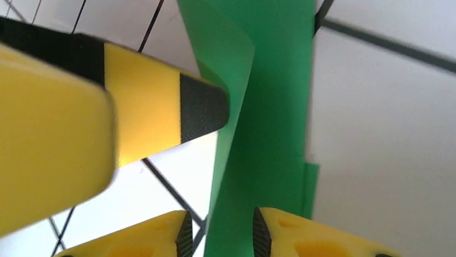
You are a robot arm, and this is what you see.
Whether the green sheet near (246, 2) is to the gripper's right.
Yes.
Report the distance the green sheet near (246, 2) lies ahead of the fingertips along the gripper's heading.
7.8 centimeters along the approach axis.
